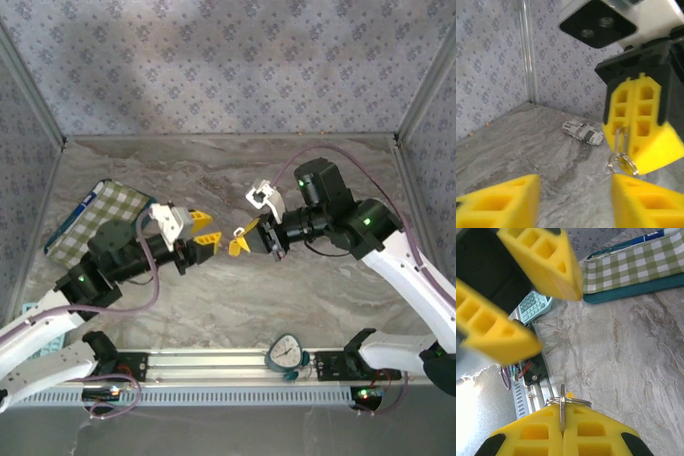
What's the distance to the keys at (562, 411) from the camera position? Approx. 7.3 cm
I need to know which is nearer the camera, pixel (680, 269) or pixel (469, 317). Pixel (469, 317)
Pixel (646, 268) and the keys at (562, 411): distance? Approx. 53.9 cm
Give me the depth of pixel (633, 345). Approx. 43.7 cm
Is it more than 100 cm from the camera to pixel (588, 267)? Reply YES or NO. NO
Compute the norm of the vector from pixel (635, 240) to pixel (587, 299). Approx. 23.9 cm
